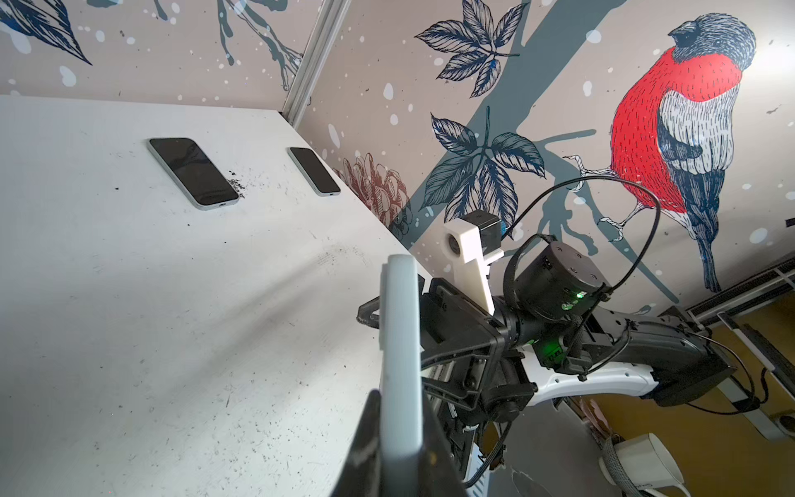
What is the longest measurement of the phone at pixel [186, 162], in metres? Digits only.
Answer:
0.152
